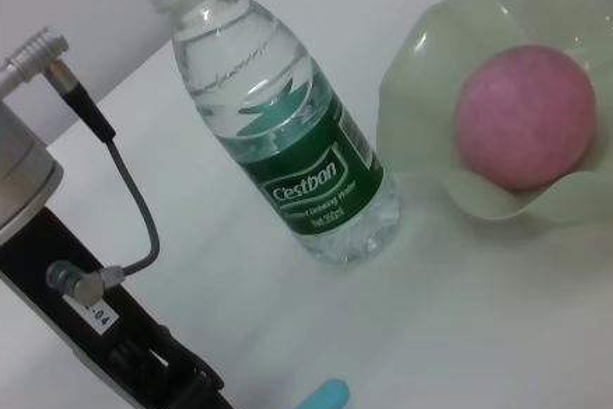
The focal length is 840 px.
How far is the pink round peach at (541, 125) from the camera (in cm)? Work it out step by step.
Physical size ≈ 6.2 cm
Edge pixels: (466, 83), (586, 151)
Size in pixels = sqrt((586 - 466)^2 + (151 - 83)^2) = 138 px
Distance from the camera = focal length * physical size / size in pixels = 840 * 6.2 / 138 = 37.7 cm
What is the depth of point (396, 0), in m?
0.624
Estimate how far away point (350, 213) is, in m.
0.415
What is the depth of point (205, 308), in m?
0.480
